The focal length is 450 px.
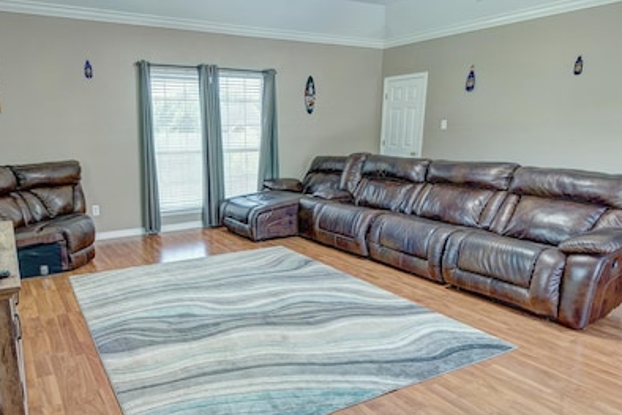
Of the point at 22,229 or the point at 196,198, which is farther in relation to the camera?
the point at 196,198

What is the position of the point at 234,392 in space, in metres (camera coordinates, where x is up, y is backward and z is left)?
(-0.97, -2.28, 0.41)

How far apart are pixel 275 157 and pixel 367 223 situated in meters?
2.35

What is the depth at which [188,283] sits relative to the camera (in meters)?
3.83

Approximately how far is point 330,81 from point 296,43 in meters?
0.83

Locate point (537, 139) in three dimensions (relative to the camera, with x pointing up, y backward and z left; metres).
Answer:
(0.79, -5.96, -2.65)

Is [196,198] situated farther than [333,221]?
Yes

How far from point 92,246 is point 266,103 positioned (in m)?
3.22

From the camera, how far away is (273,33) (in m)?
6.45

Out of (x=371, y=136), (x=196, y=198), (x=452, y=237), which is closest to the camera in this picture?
(x=452, y=237)

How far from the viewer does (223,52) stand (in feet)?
19.8

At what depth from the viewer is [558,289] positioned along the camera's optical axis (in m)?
3.37

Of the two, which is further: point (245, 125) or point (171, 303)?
point (245, 125)

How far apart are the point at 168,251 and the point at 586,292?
3759mm

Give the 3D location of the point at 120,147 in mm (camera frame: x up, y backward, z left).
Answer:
(738, -5360, 2357)

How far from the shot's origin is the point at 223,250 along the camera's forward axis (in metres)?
5.01

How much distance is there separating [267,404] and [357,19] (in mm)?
6176

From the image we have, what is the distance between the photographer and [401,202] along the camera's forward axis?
200 inches

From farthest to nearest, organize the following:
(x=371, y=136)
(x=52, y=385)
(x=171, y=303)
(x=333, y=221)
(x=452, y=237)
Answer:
(x=371, y=136) > (x=333, y=221) > (x=452, y=237) > (x=171, y=303) > (x=52, y=385)

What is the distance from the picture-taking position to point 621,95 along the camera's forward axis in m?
5.28

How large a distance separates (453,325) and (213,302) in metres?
1.75

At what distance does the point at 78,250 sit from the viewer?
4097 mm

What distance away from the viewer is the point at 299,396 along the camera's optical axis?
7.52 feet
